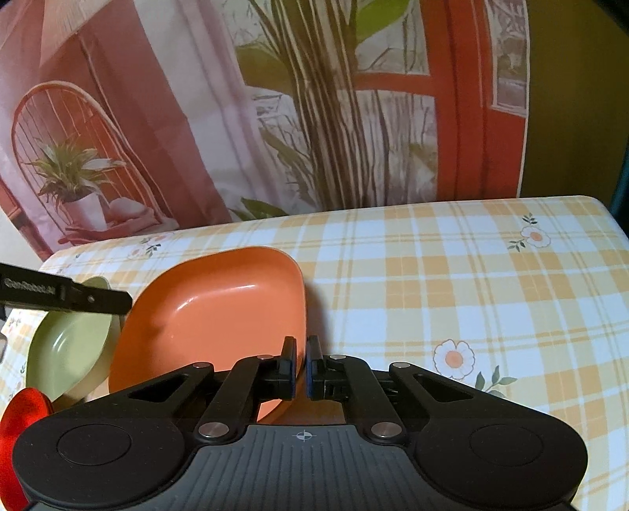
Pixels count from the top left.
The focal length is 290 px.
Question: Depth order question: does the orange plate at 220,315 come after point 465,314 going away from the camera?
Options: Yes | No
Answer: Yes

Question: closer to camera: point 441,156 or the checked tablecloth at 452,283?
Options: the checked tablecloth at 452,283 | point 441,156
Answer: the checked tablecloth at 452,283

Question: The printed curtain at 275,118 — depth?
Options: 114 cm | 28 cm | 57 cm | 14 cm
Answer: 28 cm

